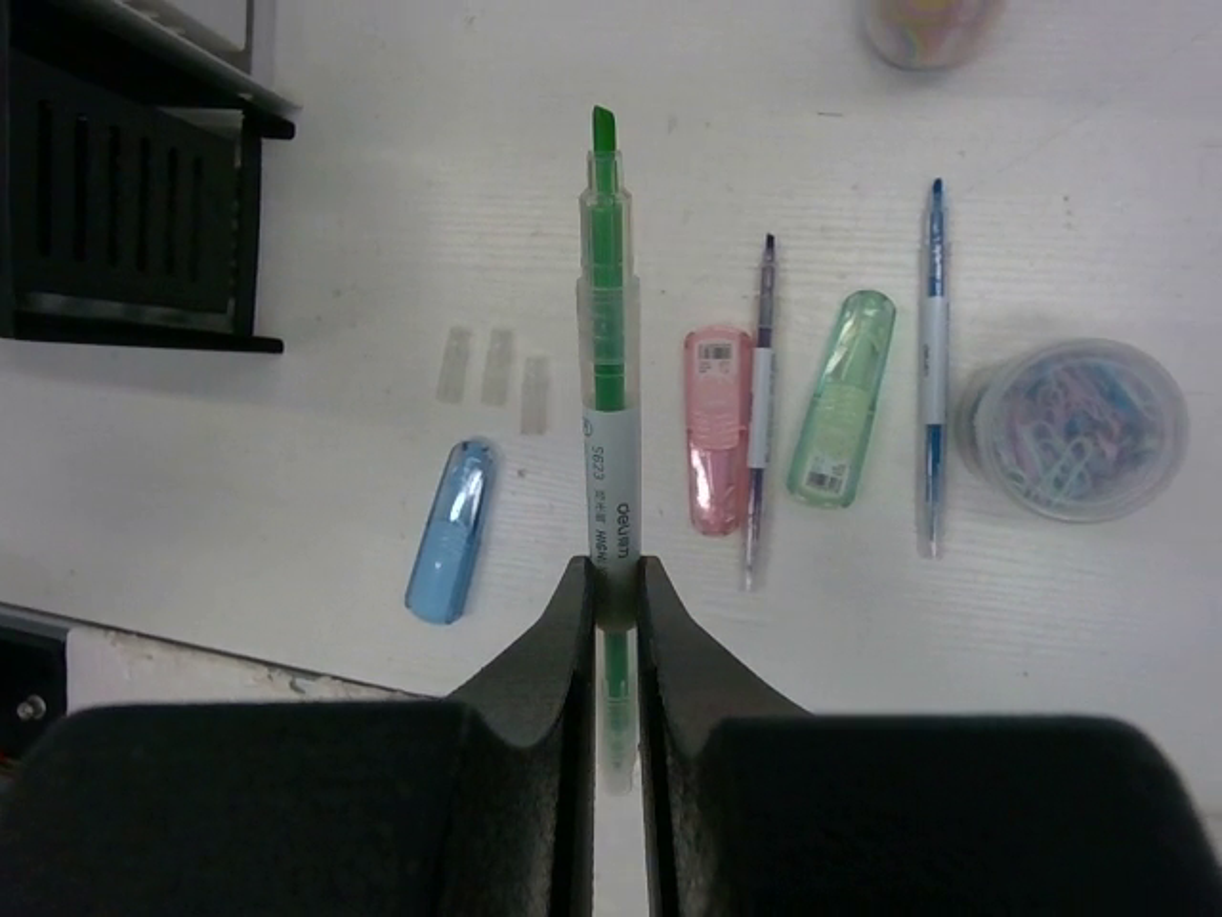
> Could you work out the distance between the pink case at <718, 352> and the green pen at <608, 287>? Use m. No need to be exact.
0.19 m
